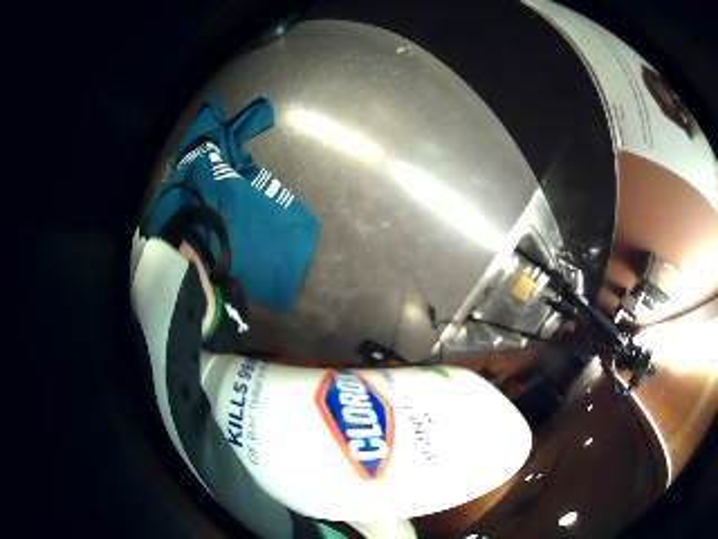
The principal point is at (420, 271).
Quick one: the point at (281,236) nearer the lens than the point at (301,268)?
A. Yes B. No
-> A. Yes
How far does the camera sit from the point at (539,169)?
A. 30.4 cm B. 8.2 cm C. 15.8 cm
-> A. 30.4 cm
nearer the camera? the point at (384,142) or the point at (521,221)
A. the point at (384,142) B. the point at (521,221)
-> A. the point at (384,142)
distance from camera to the point at (288,337)?
A. 77.8 cm B. 47.0 cm C. 28.4 cm
-> C. 28.4 cm
Say the depth of the point at (373,261).
A. 29.4 cm B. 48.1 cm
-> A. 29.4 cm
